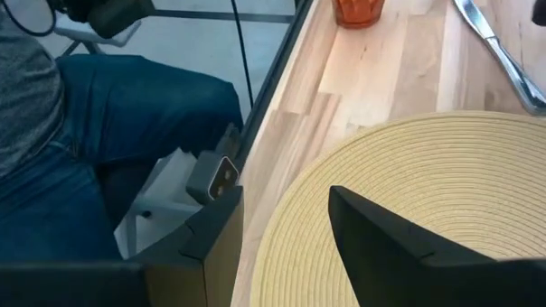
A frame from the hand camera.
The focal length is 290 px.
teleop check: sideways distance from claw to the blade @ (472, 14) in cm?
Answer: Right 25.9 centimetres.
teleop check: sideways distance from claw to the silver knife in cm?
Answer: Right 26.8 centimetres.
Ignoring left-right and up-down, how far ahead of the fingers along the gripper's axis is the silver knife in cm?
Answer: 20.2 centimetres.
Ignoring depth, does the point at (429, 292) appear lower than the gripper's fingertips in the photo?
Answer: Yes.
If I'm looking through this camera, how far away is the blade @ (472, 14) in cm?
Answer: 36.7 centimetres.
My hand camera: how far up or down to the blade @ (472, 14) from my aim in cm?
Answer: Up 8.3 centimetres.
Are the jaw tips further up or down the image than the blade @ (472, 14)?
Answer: Down.
